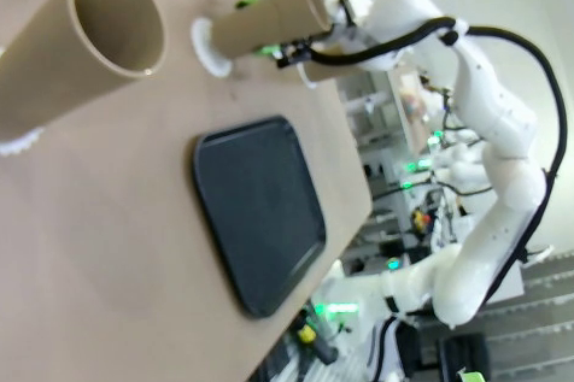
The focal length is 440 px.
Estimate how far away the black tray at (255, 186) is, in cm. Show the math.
True span: about 26.0 cm
Edges: (235, 128), (290, 292)
Span in the image = sqrt((290 - 235)^2 + (292 - 128)^2) = 173 px
Distance from the camera = focal length * true span / span in the image = 440 * 26.0 / 173 = 66.1 cm
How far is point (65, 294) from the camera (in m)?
0.332
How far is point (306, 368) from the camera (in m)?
0.984
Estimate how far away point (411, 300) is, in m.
1.022
